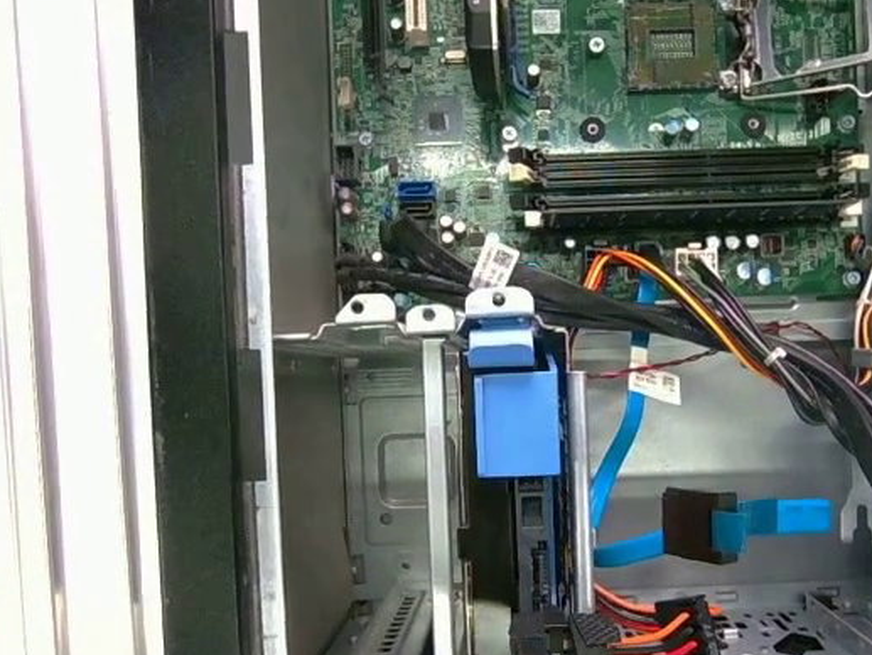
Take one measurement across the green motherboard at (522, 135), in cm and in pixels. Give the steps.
Real span ≈ 24.5 cm
Opposite edges: (334, 135), (857, 135)
Apparent span = 857 - 334 = 523 px
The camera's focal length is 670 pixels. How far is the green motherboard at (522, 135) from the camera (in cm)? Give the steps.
Depth = focal length * real span / apparent span = 670 * 24.5 / 523 = 31.4 cm
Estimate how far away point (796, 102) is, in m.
0.311
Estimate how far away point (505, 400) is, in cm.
17.0
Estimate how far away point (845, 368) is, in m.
0.316
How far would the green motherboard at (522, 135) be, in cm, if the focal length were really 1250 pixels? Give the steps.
Depth = focal length * real span / apparent span = 1250 * 24.5 / 523 = 58.6 cm
